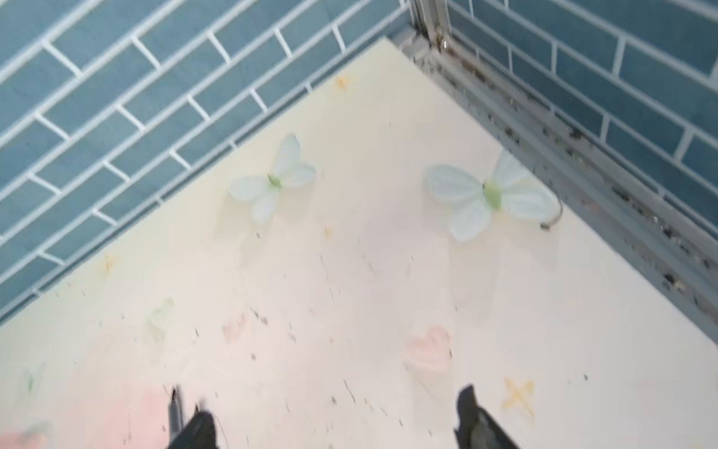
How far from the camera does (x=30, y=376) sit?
17.90 inches

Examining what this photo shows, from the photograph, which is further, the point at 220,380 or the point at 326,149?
the point at 326,149

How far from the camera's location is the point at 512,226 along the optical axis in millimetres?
339

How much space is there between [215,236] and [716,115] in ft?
1.47

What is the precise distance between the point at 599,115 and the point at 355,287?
26.3 cm

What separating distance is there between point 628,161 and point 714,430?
0.675 feet

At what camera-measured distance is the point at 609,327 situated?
11.28 inches

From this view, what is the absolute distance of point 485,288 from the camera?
32.5cm

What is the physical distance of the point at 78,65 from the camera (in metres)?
0.36

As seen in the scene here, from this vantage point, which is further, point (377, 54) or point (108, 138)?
point (377, 54)

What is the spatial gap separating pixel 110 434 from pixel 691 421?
477mm

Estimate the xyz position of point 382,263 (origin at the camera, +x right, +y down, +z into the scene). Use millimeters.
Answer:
(21, 34, 364)

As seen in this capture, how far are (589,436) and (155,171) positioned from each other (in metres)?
0.50

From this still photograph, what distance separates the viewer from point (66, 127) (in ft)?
1.30

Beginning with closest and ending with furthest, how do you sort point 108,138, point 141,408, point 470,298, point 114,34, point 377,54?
point 470,298
point 114,34
point 141,408
point 108,138
point 377,54

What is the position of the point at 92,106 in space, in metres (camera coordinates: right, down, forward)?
(-0.288, -0.118, 0.394)

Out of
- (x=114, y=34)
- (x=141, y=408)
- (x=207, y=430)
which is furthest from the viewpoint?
(x=141, y=408)

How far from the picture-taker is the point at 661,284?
0.30m

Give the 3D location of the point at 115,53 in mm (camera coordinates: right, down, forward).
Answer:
(-247, -163, 372)

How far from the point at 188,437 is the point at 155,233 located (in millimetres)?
464

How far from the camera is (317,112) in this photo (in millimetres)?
480

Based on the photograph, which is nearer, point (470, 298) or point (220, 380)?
point (470, 298)

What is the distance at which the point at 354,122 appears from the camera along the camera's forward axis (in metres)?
0.45
